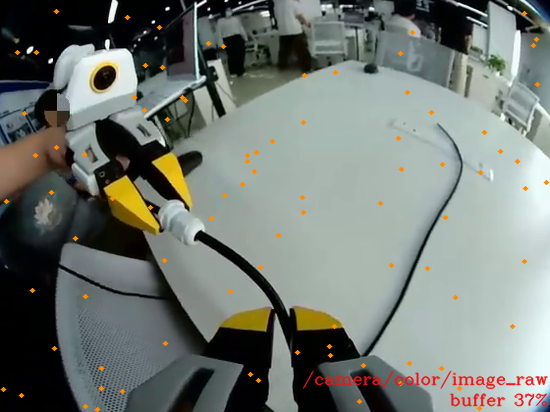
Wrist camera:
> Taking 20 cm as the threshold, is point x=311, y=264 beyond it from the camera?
Yes
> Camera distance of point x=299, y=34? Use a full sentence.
In camera coordinates, point x=299, y=34 has a depth of 249.3 cm.
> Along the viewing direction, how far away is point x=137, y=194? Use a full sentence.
Looking through the camera, point x=137, y=194 is about 11.9 cm away.
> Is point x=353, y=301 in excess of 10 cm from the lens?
Yes
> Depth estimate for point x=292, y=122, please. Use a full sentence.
The camera depth at point x=292, y=122 is 50.5 cm.
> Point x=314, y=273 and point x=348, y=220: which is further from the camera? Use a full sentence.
Between point x=314, y=273 and point x=348, y=220, the object deeper in the scene is point x=348, y=220.
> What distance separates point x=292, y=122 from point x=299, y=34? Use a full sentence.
The straight-line distance between point x=292, y=122 and point x=299, y=34 is 324.9 cm.
